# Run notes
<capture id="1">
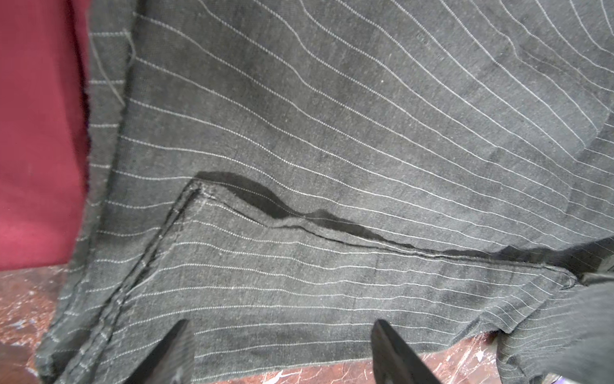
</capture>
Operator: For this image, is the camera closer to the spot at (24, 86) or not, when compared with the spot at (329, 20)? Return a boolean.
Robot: true
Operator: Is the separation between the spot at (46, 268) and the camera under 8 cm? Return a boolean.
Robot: false
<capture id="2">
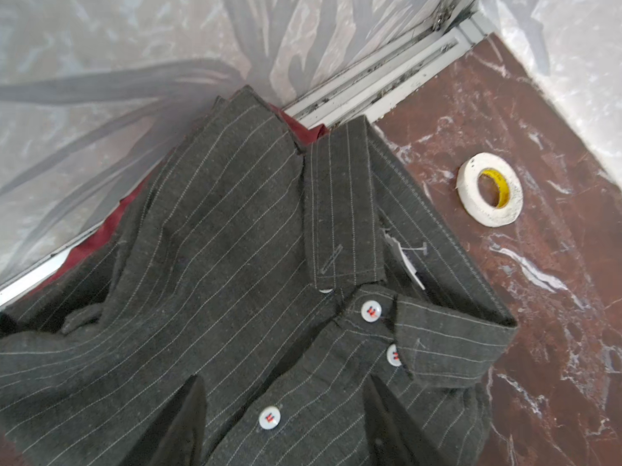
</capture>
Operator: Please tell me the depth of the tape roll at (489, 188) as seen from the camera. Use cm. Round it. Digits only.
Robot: 33
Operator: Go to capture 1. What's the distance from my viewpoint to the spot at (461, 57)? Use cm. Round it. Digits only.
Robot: 15
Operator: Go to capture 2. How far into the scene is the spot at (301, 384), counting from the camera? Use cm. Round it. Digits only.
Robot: 16
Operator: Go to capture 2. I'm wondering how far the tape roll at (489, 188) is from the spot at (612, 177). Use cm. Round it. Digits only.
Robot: 20
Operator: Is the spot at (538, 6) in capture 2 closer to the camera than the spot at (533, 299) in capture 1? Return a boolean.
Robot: false
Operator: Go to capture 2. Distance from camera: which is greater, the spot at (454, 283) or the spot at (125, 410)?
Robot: spot at (454, 283)
